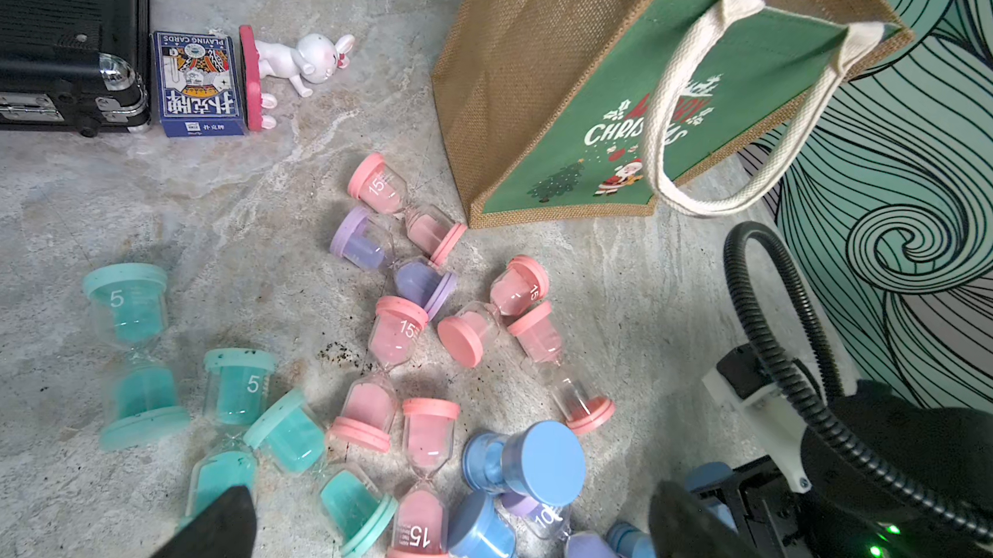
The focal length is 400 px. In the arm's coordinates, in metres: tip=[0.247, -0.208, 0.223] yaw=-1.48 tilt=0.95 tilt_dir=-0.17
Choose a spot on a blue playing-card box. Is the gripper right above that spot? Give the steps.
Blue playing-card box: at (202, 109)
Spot straight below the gripper: (353, 478)
Error right in the picture ≈ -0.146 m
Error up in the picture ≈ 0.255 m
Picture right, in the arm's axes = (cos(yaw), sin(yaw)) = (cos(-1.48), sin(-1.48)) = (0.091, -0.996)
Picture up, in the arm's axes = (-sin(yaw), cos(yaw)) = (0.996, 0.091)
Move = error right * picture right + error up * picture up = -0.146 * (0.091, -0.996) + 0.255 * (0.996, 0.091) = (0.241, 0.169) m
Target = tip + move = (0.247, -0.208) + (0.241, 0.169) = (0.488, -0.039) m
Length of the move = sqrt(0.241^2 + 0.169^2) = 0.294 m
Lined up (within 0.02 m)? 0.294 >= 0.02, so no
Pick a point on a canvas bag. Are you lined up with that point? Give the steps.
Canvas bag: at (582, 8)
Spot straight below the gripper: (353, 478)
Error right in the picture ≈ 0.093 m
Error up in the picture ≈ 0.244 m
Picture right, in the arm's axes = (cos(yaw), sin(yaw)) = (cos(-1.48), sin(-1.48)) = (0.091, -0.996)
Picture up, in the arm's axes = (-sin(yaw), cos(yaw)) = (0.996, 0.091)
Move = error right * picture right + error up * picture up = 0.093 * (0.091, -0.996) + 0.244 * (0.996, 0.091) = (0.251, -0.070) m
Target = tip + move = (0.247, -0.208) + (0.251, -0.070) = (0.498, -0.278) m
Length of the move = sqrt(0.251^2 + (-0.070)^2) = 0.261 m
Lined up (within 0.02 m)? 0.261 >= 0.02, so no
